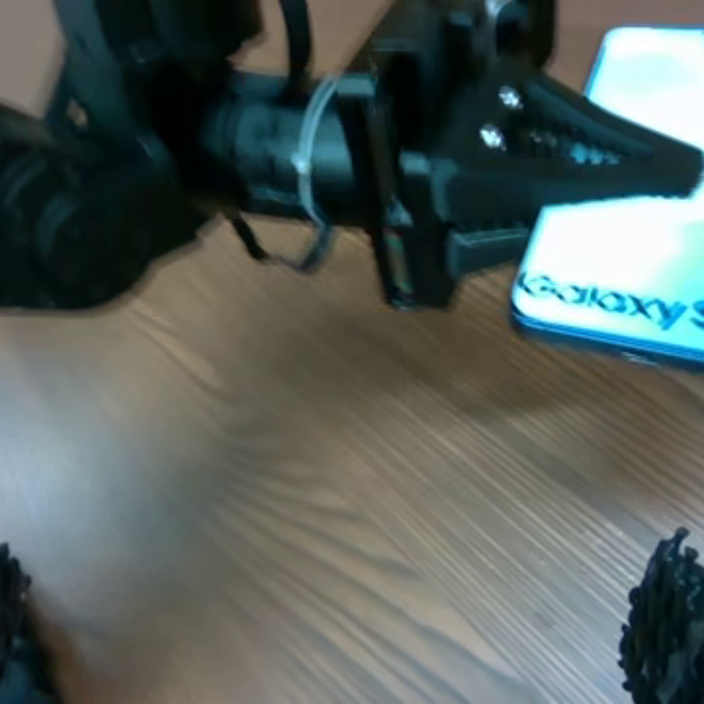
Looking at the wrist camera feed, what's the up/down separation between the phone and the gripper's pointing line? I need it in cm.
1.7 cm up
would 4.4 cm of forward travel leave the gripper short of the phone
yes
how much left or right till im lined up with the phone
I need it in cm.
9.1 cm right
